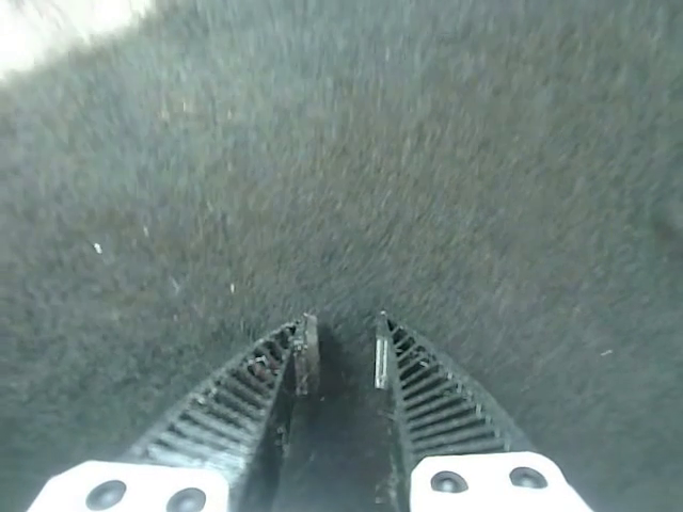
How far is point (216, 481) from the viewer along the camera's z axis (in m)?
0.075

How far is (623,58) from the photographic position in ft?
0.470

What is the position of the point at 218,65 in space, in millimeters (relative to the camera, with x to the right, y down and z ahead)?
(-33, -52, 136)

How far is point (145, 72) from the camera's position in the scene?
133 mm

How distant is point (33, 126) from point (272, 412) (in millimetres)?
100

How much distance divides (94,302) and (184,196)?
3.8cm

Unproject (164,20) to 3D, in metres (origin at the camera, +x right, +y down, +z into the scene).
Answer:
(-0.047, -0.063, 0.134)

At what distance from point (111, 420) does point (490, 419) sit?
0.333ft

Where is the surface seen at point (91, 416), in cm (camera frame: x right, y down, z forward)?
(-6.8, 4.6, 13.4)

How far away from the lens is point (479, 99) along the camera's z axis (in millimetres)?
141

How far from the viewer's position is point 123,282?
13.3cm

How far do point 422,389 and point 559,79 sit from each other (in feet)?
0.330

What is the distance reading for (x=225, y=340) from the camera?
13.5cm

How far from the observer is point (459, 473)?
77 mm

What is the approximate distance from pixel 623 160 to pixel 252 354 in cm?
12.0

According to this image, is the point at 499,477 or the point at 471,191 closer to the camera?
the point at 499,477

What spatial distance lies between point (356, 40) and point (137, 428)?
0.125m

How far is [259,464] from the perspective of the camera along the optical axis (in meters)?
0.089

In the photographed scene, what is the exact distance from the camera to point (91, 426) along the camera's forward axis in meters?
0.134

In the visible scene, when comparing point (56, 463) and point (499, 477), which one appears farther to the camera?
point (56, 463)

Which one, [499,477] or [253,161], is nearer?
[499,477]
